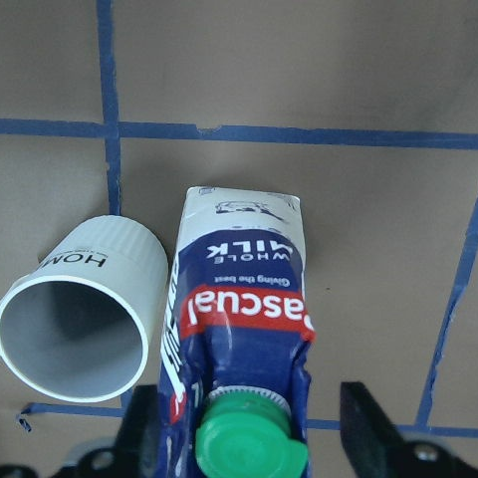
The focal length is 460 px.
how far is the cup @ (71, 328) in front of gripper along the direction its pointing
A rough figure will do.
0.15 metres
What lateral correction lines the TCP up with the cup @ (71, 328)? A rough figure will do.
left by 0.11 metres
